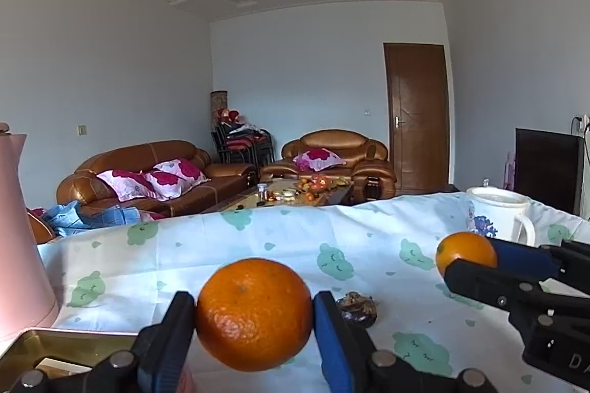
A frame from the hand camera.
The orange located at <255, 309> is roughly 4.3 centimetres across.
